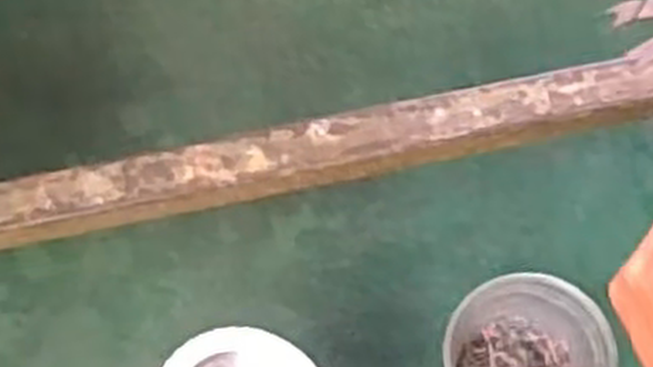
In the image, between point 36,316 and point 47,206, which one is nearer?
point 47,206

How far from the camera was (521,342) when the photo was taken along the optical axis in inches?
27.54

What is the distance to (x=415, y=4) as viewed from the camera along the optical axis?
2.627ft

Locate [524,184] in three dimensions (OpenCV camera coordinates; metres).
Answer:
(0.142, 0.001, 0.773)

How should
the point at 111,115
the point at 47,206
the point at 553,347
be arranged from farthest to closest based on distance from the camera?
the point at 111,115 → the point at 553,347 → the point at 47,206

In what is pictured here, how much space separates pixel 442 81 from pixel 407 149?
7.63 inches

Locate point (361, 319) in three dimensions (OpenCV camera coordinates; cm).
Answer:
(2.4, 9.2, 72.5)

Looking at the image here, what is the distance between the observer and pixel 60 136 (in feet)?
2.510

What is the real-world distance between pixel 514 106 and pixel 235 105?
255 mm

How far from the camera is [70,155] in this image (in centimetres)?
76.1

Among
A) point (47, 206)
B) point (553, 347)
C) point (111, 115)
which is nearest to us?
point (47, 206)

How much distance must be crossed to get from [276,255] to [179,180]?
0.167m

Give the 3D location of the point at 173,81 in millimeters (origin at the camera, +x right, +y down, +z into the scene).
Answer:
(-114, -76, 790)

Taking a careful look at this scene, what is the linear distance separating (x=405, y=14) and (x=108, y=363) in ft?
1.093

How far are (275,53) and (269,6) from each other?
1.53 inches

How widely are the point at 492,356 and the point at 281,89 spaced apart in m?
0.250

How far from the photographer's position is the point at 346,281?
0.735 m

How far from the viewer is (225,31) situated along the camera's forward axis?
31.73 inches

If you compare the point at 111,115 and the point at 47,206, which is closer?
the point at 47,206

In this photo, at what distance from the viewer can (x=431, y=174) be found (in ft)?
2.505

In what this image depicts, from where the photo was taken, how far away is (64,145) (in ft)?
2.504

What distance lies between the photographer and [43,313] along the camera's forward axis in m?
0.739

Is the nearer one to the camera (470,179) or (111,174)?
(111,174)
